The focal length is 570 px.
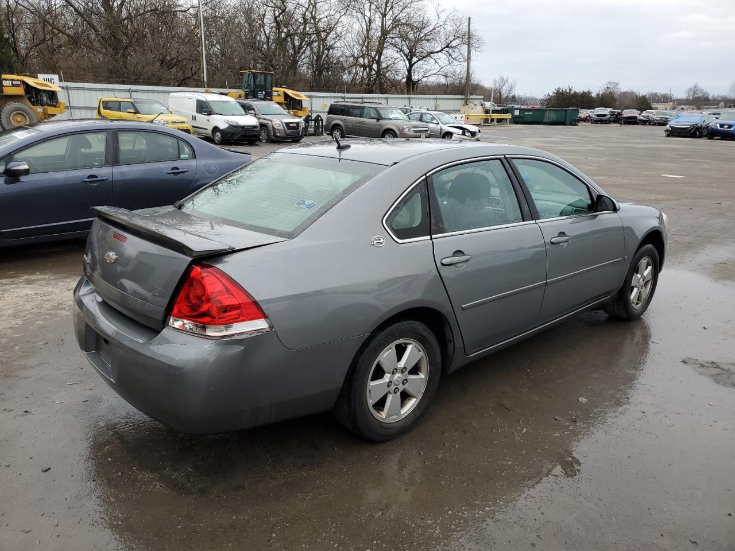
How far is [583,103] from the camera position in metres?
78.3

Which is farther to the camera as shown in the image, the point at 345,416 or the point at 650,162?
the point at 650,162

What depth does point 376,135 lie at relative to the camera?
999 inches

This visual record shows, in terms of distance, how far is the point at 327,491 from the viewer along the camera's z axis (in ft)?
8.96

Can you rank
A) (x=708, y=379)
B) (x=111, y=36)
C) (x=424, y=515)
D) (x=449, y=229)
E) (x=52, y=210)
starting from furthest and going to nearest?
(x=111, y=36) → (x=52, y=210) → (x=708, y=379) → (x=449, y=229) → (x=424, y=515)

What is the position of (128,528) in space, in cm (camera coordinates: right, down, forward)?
(-103, 109, 246)

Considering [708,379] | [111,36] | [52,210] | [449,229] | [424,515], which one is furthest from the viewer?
[111,36]

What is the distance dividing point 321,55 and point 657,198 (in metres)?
45.0

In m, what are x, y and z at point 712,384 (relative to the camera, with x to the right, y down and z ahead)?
(2.38, 0.76, 3.95)

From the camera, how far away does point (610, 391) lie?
384 centimetres

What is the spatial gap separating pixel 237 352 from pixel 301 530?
819 millimetres

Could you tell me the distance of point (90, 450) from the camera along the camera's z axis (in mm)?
3002

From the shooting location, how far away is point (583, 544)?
2.44 meters

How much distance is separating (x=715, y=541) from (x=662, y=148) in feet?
93.4

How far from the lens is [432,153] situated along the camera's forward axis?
345cm

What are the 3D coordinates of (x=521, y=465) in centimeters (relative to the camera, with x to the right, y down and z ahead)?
(80, 99, 298)

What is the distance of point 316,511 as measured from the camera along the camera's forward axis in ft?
8.50

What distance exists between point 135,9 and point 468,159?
4609 centimetres

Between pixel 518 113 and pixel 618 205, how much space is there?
5700cm

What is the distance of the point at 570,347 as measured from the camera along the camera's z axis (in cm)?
453

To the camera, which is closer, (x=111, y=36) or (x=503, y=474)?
(x=503, y=474)

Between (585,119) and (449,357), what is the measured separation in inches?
2707
